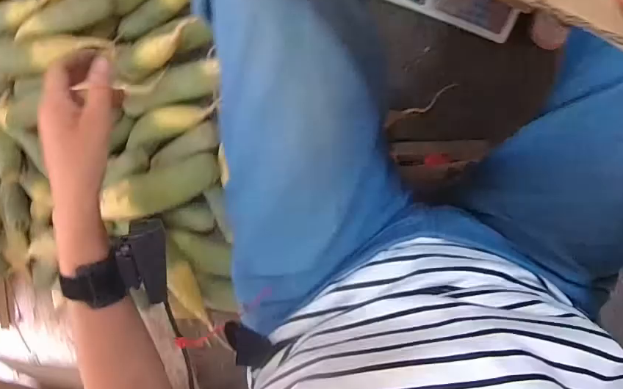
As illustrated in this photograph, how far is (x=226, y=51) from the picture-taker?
275 millimetres

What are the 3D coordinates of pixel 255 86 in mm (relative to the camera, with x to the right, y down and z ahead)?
(-35, -68, 276)

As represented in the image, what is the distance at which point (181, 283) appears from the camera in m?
0.724

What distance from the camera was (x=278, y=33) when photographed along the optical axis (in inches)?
10.02

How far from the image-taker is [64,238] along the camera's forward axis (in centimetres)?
30.3

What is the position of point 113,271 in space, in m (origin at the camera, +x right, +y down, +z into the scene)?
(-0.155, 0.063, 0.329)

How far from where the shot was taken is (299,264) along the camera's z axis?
14.11 inches

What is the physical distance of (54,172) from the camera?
11.68 inches

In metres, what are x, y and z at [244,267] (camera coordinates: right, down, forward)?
(-0.059, 0.064, 0.392)

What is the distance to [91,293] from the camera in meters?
0.311

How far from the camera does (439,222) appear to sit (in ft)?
1.304

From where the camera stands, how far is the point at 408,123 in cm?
92.1
